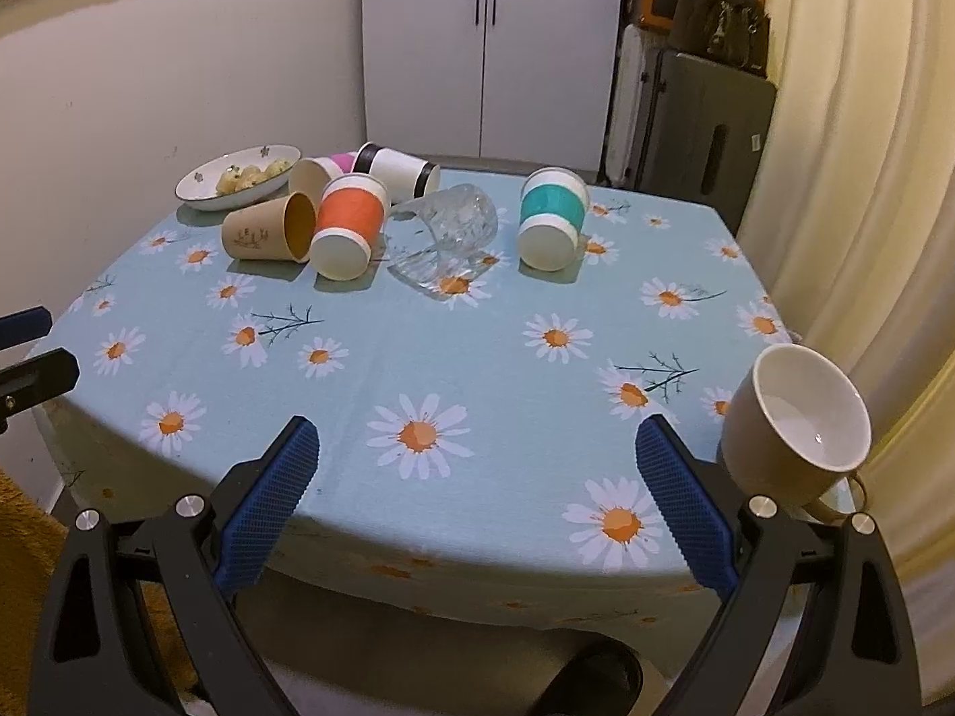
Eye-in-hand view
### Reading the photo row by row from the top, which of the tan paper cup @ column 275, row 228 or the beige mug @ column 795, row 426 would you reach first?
the tan paper cup

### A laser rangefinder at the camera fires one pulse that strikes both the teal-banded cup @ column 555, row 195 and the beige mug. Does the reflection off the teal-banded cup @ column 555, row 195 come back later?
yes

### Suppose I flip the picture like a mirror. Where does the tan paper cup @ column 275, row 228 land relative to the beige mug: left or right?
right

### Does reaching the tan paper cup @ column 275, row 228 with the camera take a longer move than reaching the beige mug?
yes

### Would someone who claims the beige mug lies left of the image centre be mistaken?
yes

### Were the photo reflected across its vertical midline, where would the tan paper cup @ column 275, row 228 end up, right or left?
right

